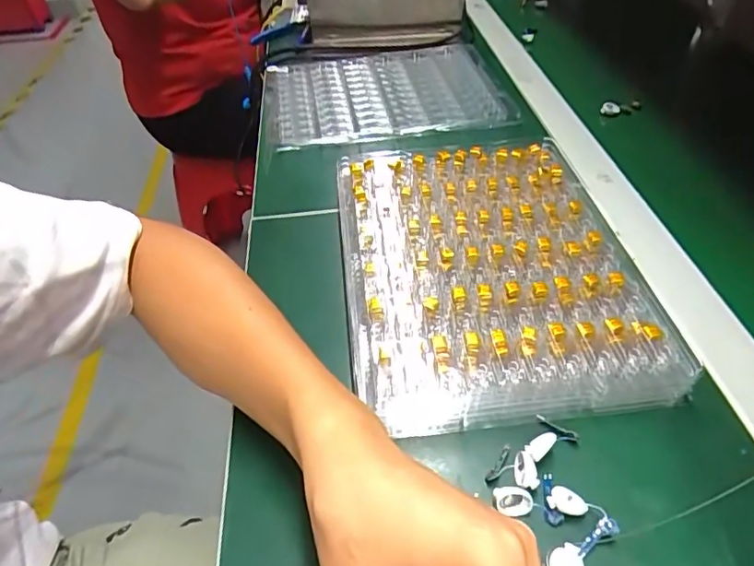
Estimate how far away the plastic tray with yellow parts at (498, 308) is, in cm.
38.4
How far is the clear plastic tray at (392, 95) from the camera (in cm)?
59.8
